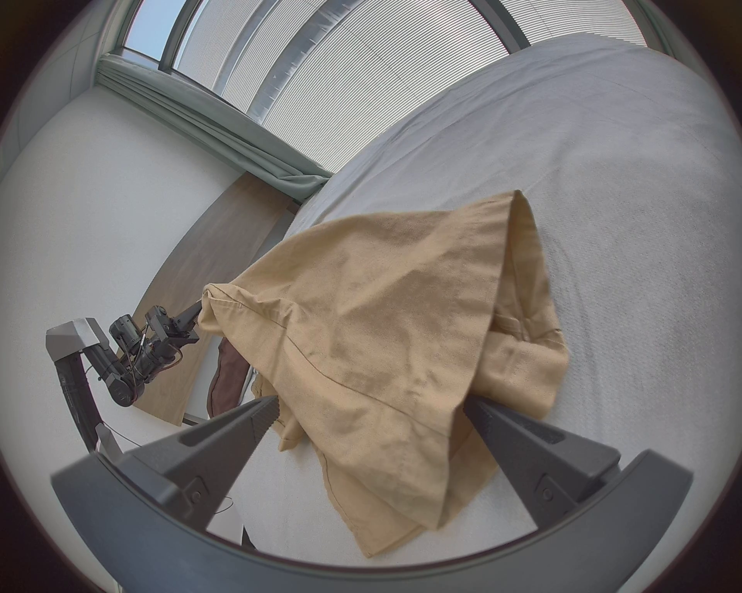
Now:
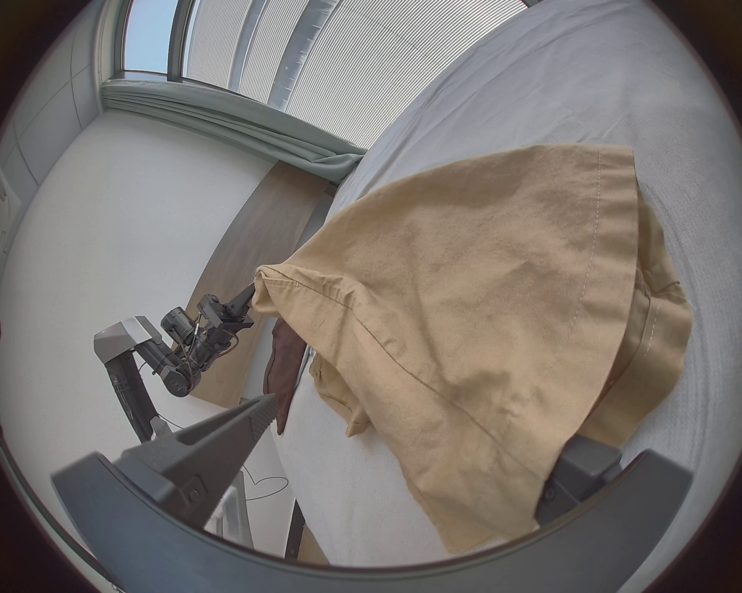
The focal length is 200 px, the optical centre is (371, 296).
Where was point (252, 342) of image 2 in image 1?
[198, 357]
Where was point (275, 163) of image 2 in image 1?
[242, 174]
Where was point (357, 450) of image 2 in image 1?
[289, 465]
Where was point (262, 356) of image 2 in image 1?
[208, 371]
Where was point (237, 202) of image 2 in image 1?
[199, 208]
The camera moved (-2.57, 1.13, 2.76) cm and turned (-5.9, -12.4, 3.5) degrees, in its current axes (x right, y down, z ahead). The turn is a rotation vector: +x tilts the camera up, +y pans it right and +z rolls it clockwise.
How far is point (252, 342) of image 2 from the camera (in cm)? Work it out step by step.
Match in image 1: (198, 357)
Lens distortion: too large to triangulate
Depth by eye: about 85.6 cm
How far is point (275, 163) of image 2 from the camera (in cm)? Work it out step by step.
Match in image 1: (242, 174)
Lens distortion: too large to triangulate
Depth by eye: about 112.6 cm
